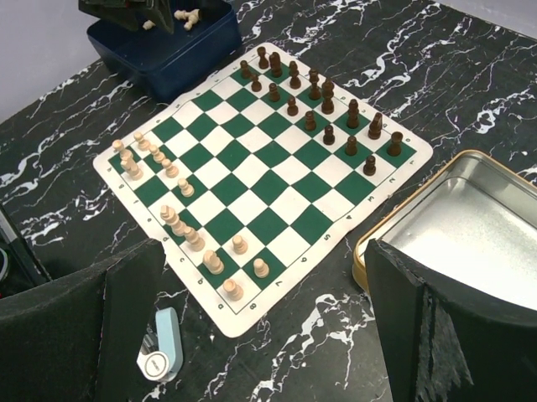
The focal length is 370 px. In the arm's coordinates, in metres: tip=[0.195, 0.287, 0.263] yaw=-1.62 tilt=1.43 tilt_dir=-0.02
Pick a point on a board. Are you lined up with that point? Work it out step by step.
Board: pixel (286, 193)
Where the gripper would land if lowered straight down: (309, 352)
Error right in the image ≈ -0.018 m
Error up in the image ≈ 0.184 m
Image right, in the arm's axes = (cos(yaw), sin(yaw)) = (cos(-1.62), sin(-1.62)) = (-0.049, -0.999)
Image up, in the arm's axes = (-sin(yaw), cos(yaw)) = (0.999, -0.049)
Move = error right × image right + error up × image up = -0.018 × (-0.049, -0.999) + 0.184 × (0.999, -0.049) = (0.185, 0.009) m
Target = tip + move = (0.195, 0.287) + (0.185, 0.009) = (0.380, 0.296) m
Length of the move = √(0.185² + 0.009²) = 0.185 m
Lined up (within 0.02 m)? 0.185 ≥ 0.02, so no
